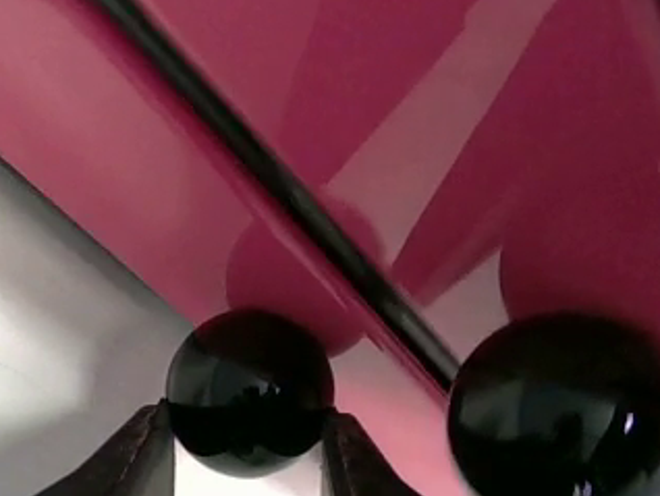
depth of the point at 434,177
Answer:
10.0 cm
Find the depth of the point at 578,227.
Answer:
9.8 cm
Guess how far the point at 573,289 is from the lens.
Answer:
10.7 cm
